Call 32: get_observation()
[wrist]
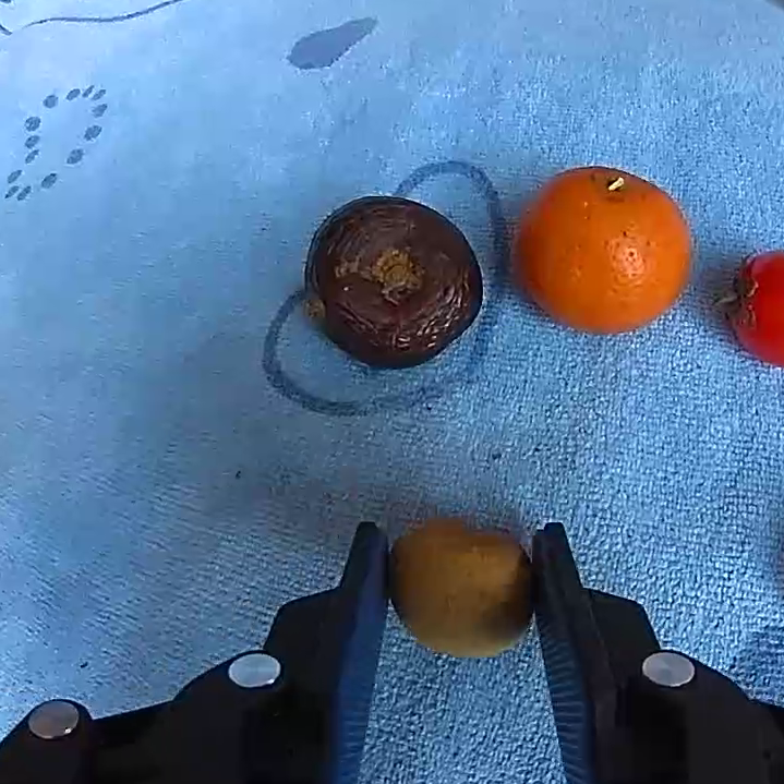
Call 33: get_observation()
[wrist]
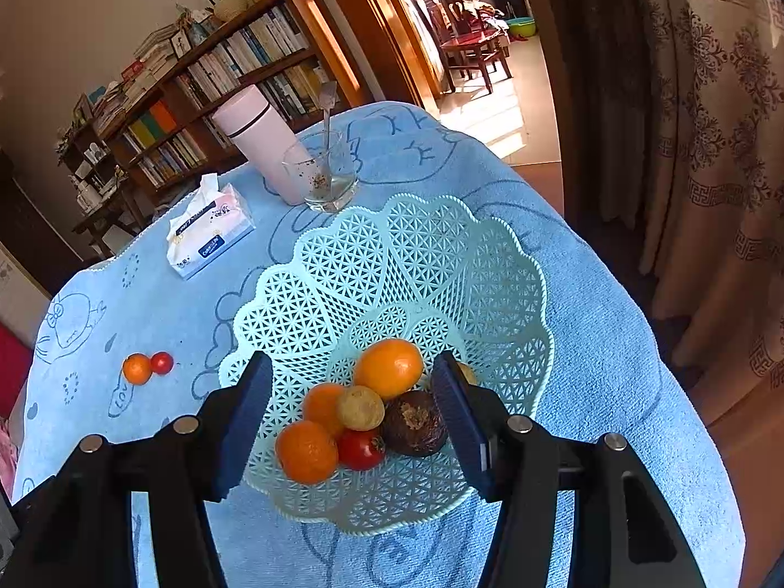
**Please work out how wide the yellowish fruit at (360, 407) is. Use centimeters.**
I'd put it at 2.6 cm.

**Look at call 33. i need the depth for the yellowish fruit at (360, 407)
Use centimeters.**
It's about 17.3 cm away.

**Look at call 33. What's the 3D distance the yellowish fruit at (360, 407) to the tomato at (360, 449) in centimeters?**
2.6 cm

